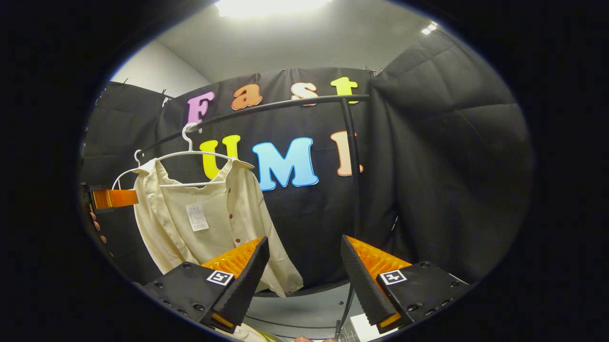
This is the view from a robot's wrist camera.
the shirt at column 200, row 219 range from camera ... 0.350 metres
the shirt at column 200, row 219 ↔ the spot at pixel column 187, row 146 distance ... 0.799 metres
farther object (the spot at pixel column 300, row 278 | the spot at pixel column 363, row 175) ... The spot at pixel column 363, row 175
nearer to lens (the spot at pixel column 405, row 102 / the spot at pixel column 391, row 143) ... The spot at pixel column 405, row 102
